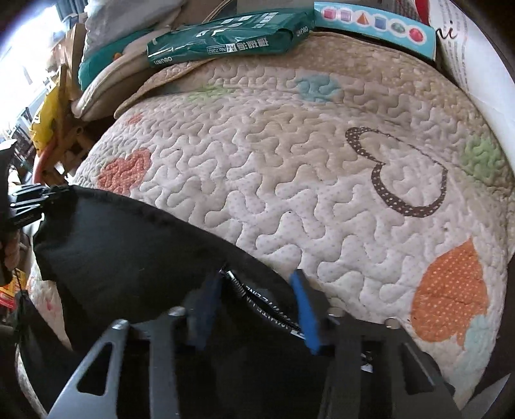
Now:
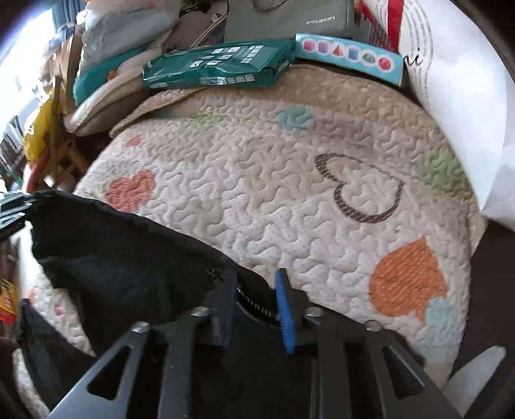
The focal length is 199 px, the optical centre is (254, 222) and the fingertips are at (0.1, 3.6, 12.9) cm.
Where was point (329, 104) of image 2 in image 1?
[358, 72]
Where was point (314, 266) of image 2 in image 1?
[345, 273]
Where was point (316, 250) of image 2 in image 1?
[349, 252]
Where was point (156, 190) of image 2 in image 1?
[151, 170]
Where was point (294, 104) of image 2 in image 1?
[317, 72]
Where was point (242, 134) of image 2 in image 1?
[255, 104]
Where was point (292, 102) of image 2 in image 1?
[315, 70]
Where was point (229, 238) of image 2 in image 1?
[232, 230]
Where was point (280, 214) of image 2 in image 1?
[302, 199]
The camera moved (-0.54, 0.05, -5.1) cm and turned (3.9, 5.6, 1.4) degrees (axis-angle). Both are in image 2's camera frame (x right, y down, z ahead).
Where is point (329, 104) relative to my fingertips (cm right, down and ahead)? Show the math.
In image 1: (358, 72)
Lens distortion: too large to triangulate
Depth ≈ 24.4 cm
Right of the camera ≈ 11.2 cm
Down from the camera ≈ -17.7 cm
Offset = (right, down, depth) - fingertips = (11.2, -17.7, 24.4) - (0.1, 3.6, 12.9) = (11.1, -21.3, 11.5) cm
Between the fingers? no
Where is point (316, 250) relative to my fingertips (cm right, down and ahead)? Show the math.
In image 1: (349, 252)
Lens distortion: too large to triangulate
Depth ≈ 17.4 cm
Right of the camera ≈ 5.6 cm
Down from the camera ≈ 2.6 cm
Offset = (right, down, depth) - fingertips = (5.6, 2.6, 17.4) - (0.1, 3.6, 12.9) = (5.5, -1.0, 4.5) cm
Between the fingers? no
